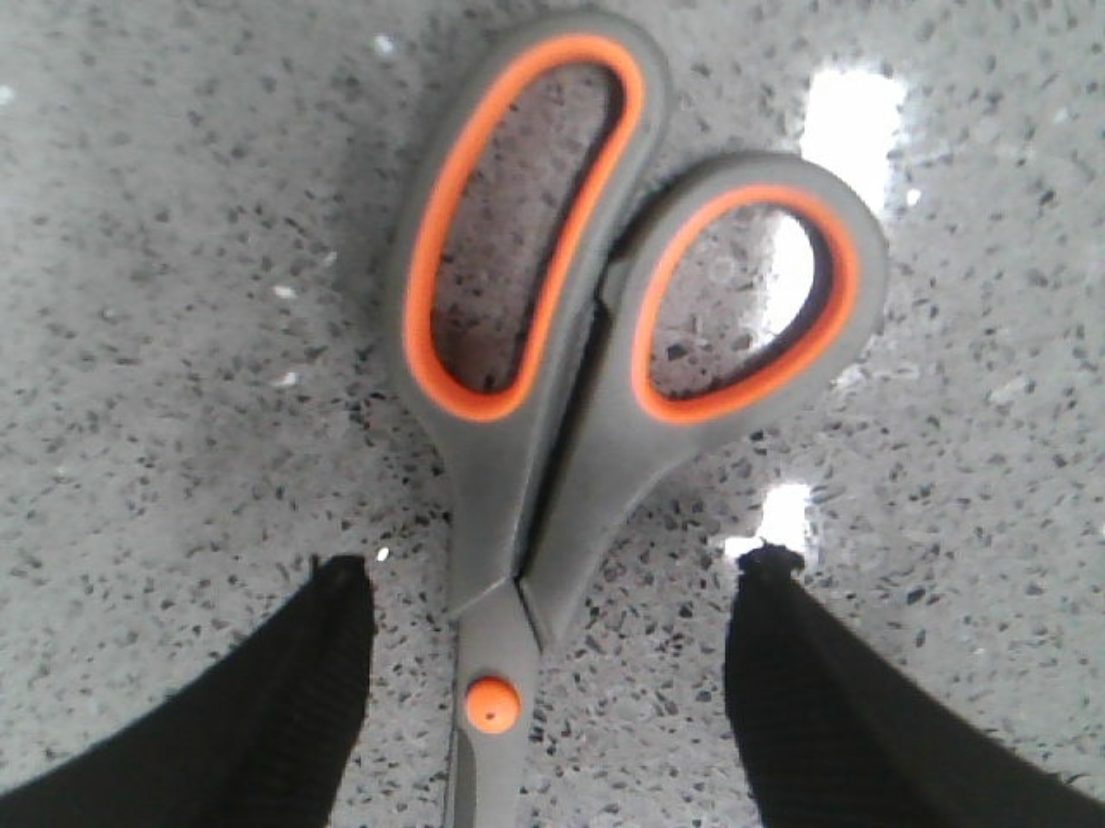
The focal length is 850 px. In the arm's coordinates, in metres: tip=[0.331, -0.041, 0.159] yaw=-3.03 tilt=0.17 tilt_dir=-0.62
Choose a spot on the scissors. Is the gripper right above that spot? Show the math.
Scissors: at (549, 456)
Spot straight below the gripper: (574, 516)
Offset right in the picture ≈ -0.005 m
Offset up in the picture ≈ 0.010 m
Picture right, in the arm's axes = (cos(yaw), sin(yaw)) = (cos(-3.03), sin(-3.03)) = (-0.994, -0.111)
Picture up, in the arm's axes = (-sin(yaw), cos(yaw)) = (0.111, -0.994)
Move = offset right * picture right + offset up * picture up = -0.005 * (-0.994, -0.111) + 0.010 * (0.111, -0.994) = (0.006, -0.009) m
New position = tip + move = (0.331, -0.041) + (0.006, -0.009) = (0.337, -0.050) m
Distance to move = sqrt(0.006^2 + (-0.009)^2) = 0.011 m
Lined up (within 0.02 m)? 0.011 < 0.02, so yes
